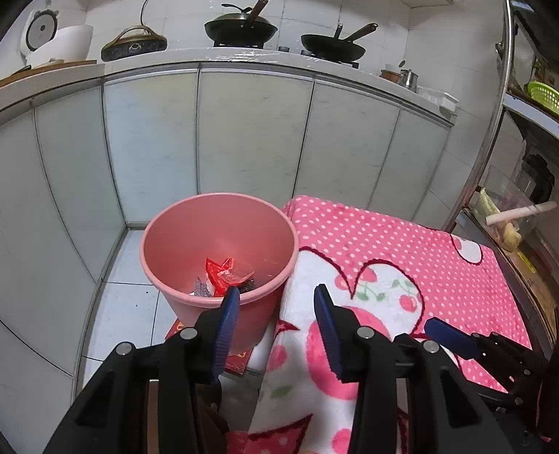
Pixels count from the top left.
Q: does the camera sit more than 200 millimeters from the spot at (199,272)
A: yep
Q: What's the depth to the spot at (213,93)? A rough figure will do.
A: The camera is 642 millimeters from the spot at (213,93).
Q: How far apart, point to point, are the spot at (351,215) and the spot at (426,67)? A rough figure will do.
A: It comes to 1286 millimeters.
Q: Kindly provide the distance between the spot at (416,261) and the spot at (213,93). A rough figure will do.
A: Estimated: 747 millimeters.
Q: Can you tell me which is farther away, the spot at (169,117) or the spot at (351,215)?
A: I'd go with the spot at (169,117).
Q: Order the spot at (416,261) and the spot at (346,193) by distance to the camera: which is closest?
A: The spot at (416,261), I think.
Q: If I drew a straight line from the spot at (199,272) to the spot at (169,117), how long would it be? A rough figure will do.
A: My estimate is 573 millimeters.
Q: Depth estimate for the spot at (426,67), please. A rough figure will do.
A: Around 868 millimeters.
